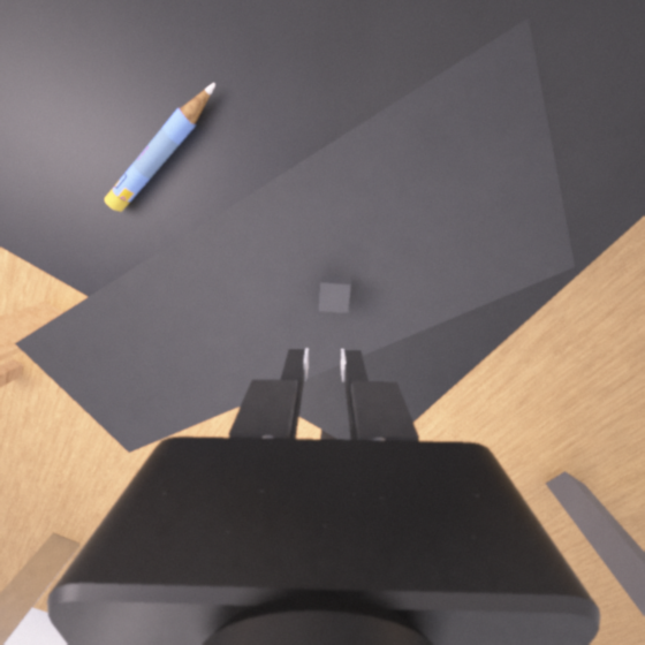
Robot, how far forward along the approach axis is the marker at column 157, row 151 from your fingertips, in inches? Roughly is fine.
5 in

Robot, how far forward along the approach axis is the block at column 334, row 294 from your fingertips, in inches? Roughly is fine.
4 in

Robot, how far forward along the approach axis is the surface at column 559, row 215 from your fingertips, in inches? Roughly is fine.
5 in

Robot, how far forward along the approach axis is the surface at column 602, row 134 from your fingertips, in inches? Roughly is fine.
5 in

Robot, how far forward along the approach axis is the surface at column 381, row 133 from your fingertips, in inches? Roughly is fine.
5 in

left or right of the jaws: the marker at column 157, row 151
left

